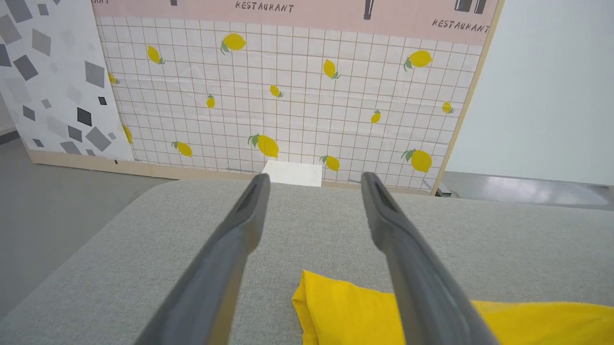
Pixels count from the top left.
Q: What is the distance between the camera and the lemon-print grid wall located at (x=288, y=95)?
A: About 81.3 centimeters.
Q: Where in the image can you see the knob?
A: I don't see any knob in this image.
